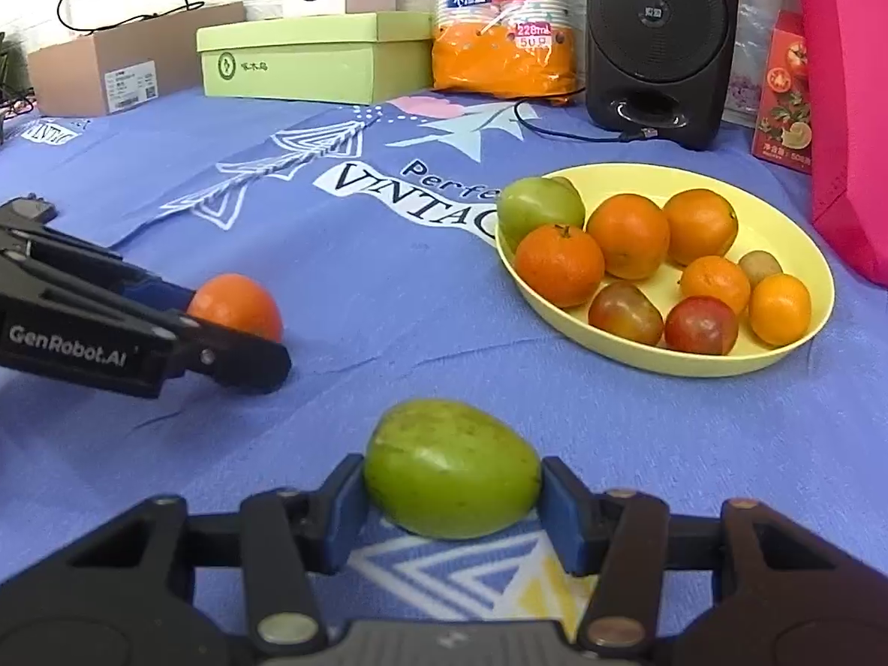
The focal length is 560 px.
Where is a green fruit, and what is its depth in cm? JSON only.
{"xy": [453, 468], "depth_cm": 12.3}
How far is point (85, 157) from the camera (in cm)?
46.8
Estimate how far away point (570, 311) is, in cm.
25.1
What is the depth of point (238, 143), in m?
0.440
